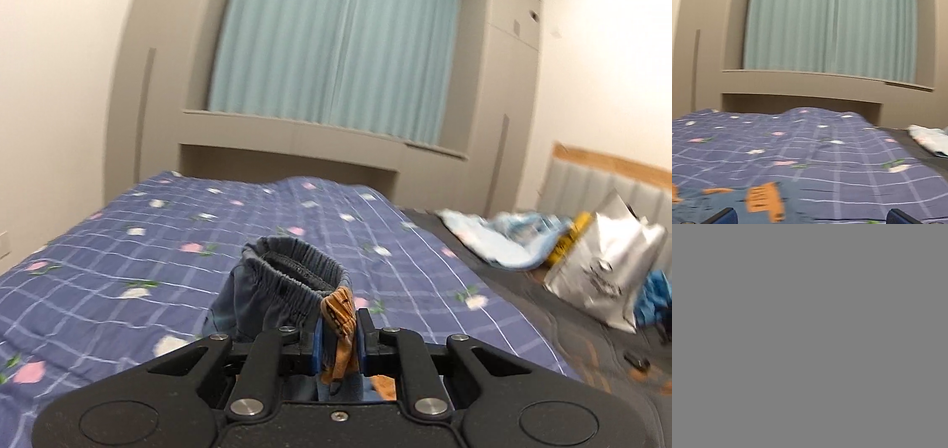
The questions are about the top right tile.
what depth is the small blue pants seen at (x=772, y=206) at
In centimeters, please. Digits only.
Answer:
25.8
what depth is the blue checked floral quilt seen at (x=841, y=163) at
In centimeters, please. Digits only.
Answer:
50.9
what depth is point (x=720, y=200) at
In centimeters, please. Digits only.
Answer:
27.4
